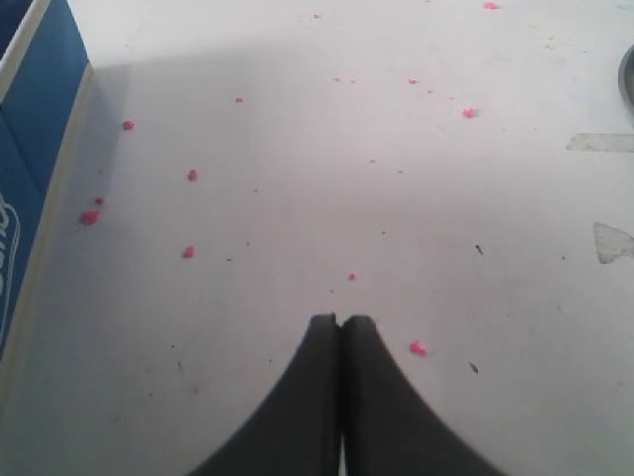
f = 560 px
Q: closer to camera: the point at (610, 213) or the point at (482, 83)?
A: point at (610, 213)
Q: Tell me which of the point at (69, 208) and the point at (55, 397) is more distant from the lens.
A: point at (69, 208)
Q: How far is the point at (55, 397) to the point at (610, 213), in centimetres? Number only.
A: 30.6
Q: Who is nearer to the camera, the point at (224, 427) or the point at (509, 147)?
A: point at (224, 427)
Q: Tell me if the point at (338, 374) is nearer to the camera than 6 centimetres. Yes or no?
A: No
Q: Please give distance of the point at (509, 147) from the point at (224, 427). Answer in centimetres. Number only.
A: 25.1
